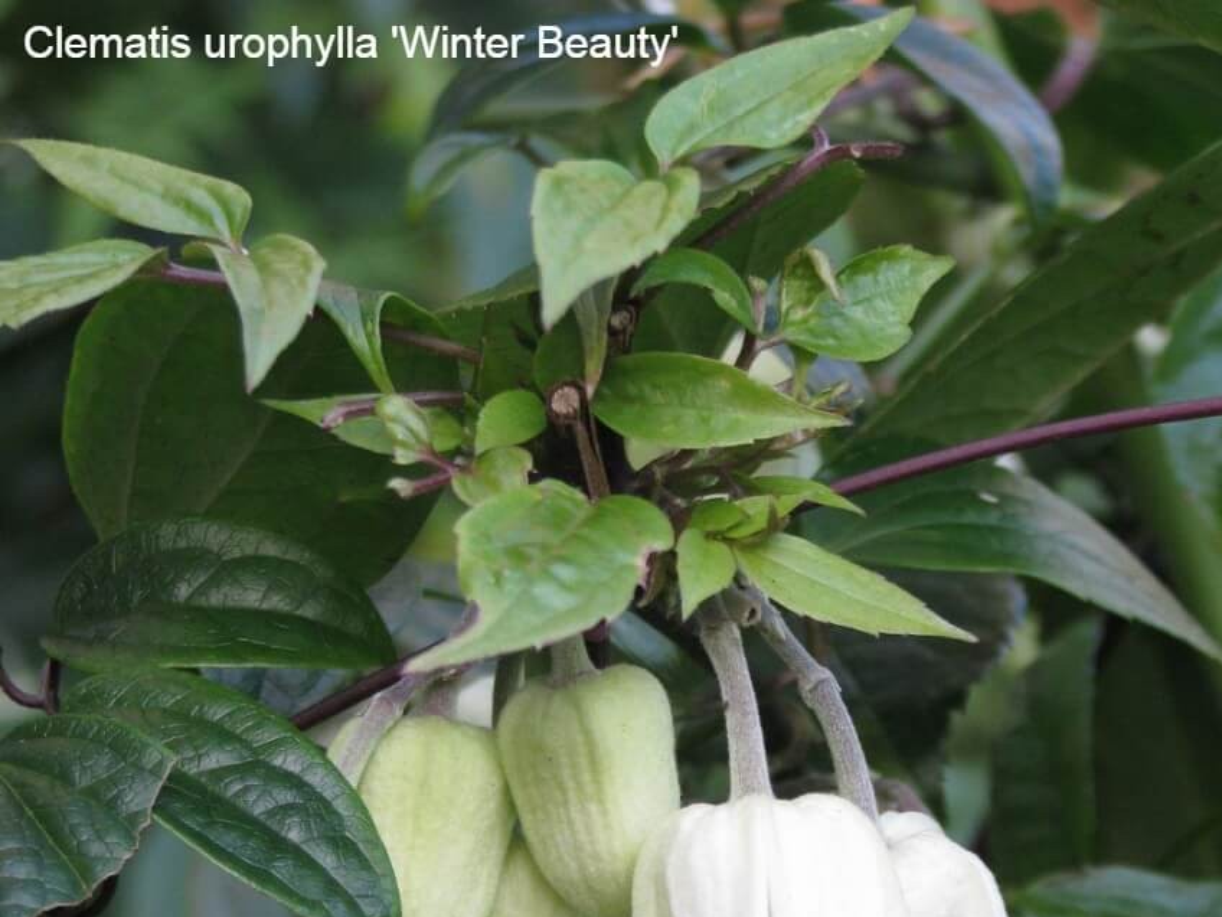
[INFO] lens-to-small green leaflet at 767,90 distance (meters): 0.315
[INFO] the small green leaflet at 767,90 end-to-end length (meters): 0.031
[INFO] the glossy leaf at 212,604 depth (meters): 0.335
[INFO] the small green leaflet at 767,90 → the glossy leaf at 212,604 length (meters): 0.085
